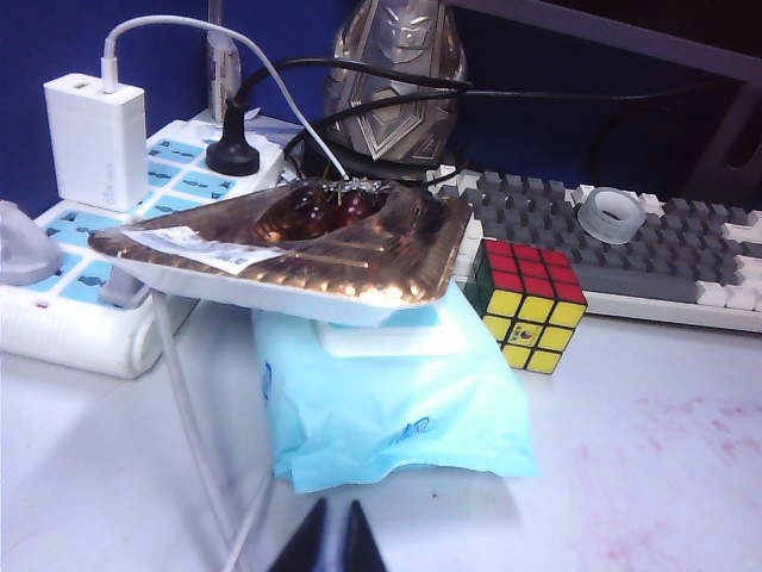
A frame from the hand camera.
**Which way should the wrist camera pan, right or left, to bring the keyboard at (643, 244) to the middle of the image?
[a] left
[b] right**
b

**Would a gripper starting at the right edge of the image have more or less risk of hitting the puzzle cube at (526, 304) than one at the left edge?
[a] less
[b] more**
b

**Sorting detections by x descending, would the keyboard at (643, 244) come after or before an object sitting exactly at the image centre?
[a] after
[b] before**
b

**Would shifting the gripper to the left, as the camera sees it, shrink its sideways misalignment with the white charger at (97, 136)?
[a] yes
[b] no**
a

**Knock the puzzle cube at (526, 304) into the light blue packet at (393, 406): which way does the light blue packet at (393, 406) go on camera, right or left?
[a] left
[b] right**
a

